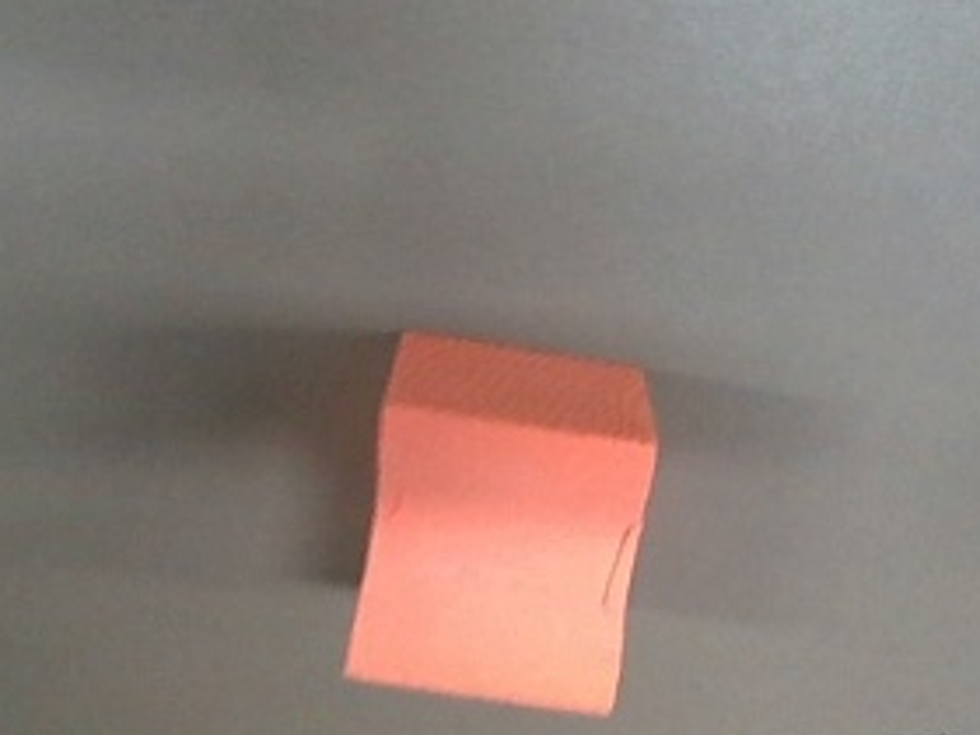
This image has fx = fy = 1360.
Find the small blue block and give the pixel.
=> I don't see the small blue block anywhere in the frame.
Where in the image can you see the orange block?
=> (x=502, y=526)
